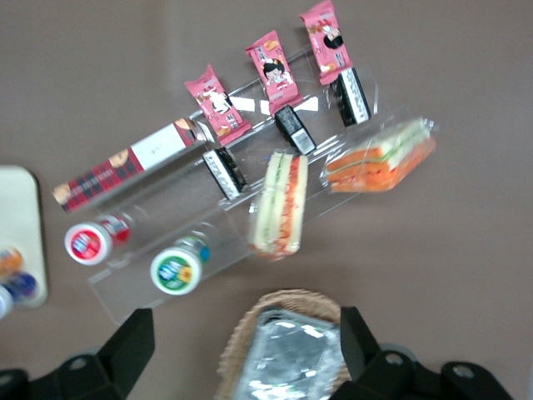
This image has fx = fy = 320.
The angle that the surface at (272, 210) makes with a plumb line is 45°.
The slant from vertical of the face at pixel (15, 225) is 89°.
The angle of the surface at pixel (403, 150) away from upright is 46°.
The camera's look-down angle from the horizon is 83°.
